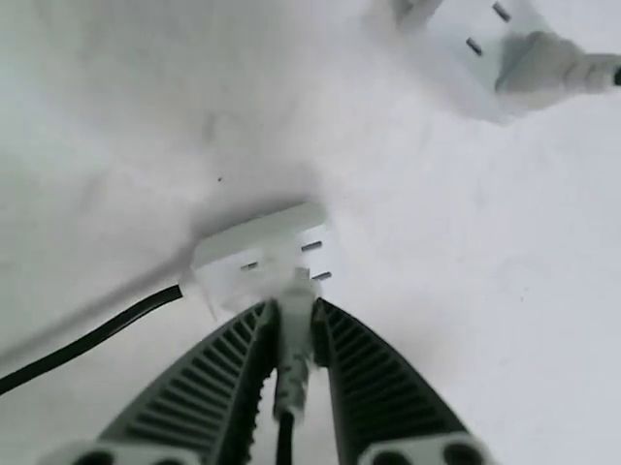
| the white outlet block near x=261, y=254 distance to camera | 182 mm |
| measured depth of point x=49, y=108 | 169 mm |
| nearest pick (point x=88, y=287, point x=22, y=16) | point x=22, y=16 |
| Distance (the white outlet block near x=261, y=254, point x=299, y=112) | 63 mm |
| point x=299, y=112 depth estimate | 188 mm |
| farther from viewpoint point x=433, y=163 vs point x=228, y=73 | point x=433, y=163 |
